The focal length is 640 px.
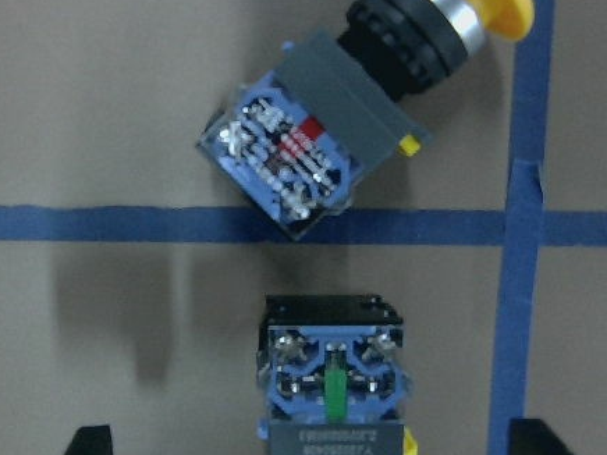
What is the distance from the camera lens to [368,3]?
14.4cm

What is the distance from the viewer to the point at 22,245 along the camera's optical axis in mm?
173

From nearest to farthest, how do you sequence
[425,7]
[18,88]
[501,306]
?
1. [425,7]
2. [18,88]
3. [501,306]

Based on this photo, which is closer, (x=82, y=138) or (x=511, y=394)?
(x=82, y=138)

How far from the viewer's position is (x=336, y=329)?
0.155 metres

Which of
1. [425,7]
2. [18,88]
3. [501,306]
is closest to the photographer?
[425,7]

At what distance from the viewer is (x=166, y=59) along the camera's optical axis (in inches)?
6.60

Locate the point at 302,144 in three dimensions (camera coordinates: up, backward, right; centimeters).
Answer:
(1.9, -14.4, 0.0)

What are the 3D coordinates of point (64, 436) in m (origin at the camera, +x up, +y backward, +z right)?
(-0.060, -0.183, -0.069)

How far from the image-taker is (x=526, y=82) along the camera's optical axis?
177 mm

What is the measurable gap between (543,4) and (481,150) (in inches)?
1.64

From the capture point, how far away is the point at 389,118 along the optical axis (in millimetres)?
145

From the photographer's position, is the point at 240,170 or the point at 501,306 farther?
the point at 501,306

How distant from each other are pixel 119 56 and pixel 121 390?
0.093 m

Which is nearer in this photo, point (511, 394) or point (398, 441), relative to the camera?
point (398, 441)

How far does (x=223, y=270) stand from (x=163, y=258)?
0.017 m

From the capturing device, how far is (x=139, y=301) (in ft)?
0.585

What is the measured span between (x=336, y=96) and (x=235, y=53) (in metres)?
0.040

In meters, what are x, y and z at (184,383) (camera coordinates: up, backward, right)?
(-0.044, -0.183, -0.034)

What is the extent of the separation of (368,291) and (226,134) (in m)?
0.066

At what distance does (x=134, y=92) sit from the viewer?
16.8 centimetres

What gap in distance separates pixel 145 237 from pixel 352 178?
0.063m

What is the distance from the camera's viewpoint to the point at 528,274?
0.610ft
